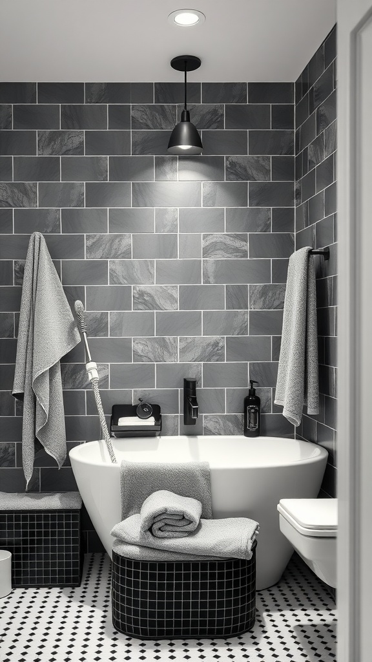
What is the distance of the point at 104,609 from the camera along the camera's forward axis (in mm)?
2701

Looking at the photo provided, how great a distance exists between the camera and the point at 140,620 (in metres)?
2.43

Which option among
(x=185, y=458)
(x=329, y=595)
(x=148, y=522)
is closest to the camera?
(x=148, y=522)

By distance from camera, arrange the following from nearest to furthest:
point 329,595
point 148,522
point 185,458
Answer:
point 148,522, point 329,595, point 185,458

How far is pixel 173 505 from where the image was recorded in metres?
2.44

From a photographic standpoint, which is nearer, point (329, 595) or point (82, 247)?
point (329, 595)

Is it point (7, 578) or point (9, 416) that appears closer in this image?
point (7, 578)

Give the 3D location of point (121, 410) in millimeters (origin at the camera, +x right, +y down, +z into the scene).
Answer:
(-400, 488, 3438)

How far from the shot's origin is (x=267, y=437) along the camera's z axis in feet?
11.3

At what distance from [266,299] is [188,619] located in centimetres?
190

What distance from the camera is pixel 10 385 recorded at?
11.3 ft

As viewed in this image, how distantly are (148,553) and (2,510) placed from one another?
0.98 m

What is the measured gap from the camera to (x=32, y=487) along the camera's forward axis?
3449 mm

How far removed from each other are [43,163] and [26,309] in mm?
935

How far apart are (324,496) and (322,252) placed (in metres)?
1.30

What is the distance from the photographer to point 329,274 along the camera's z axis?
9.73 feet

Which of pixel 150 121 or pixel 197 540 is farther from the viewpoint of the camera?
pixel 150 121

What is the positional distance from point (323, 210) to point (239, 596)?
197 cm

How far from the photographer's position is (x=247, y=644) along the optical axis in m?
2.39

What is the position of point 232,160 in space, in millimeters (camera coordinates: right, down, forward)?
(296, -1076, 3525)

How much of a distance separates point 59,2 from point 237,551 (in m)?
2.60

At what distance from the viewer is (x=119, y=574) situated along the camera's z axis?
97.2 inches

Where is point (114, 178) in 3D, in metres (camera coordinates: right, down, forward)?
(-0.45, -0.95, 3.48)
